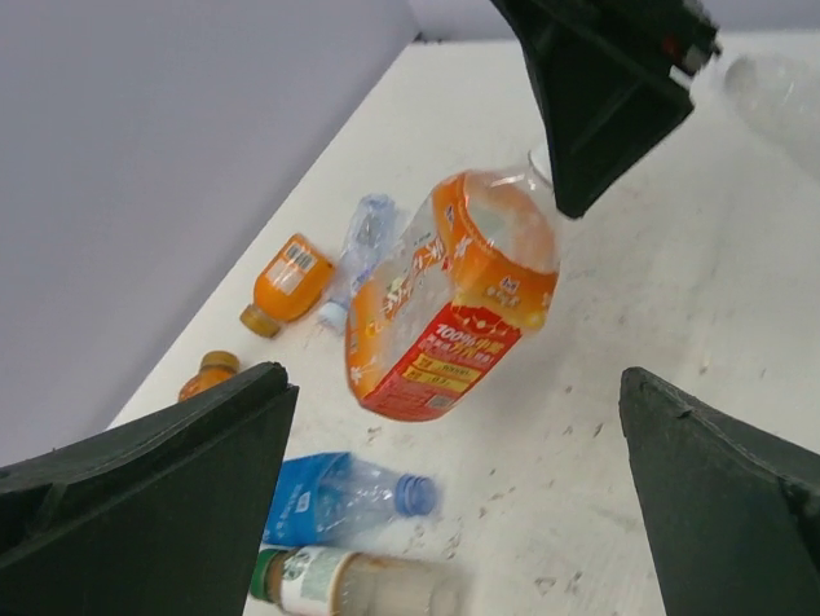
Prompt: Does the small white cap at 331,312 appear on the left or right relative to the tool tip?
Response: left

Prompt: How far forward is the small white cap at 331,312, measured from the fingertips along where the gripper points, in centimeters?
Response: 27.8

